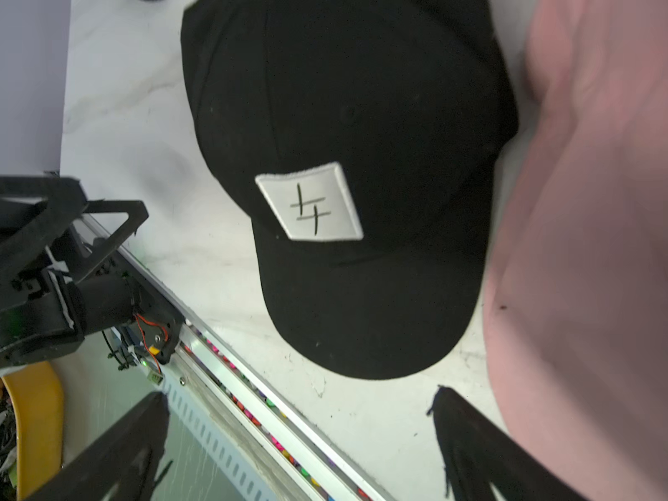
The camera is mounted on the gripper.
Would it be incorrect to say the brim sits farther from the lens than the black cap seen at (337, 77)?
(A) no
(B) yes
A
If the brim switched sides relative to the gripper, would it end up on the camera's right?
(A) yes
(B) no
B
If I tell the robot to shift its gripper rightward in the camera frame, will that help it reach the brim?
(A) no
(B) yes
B
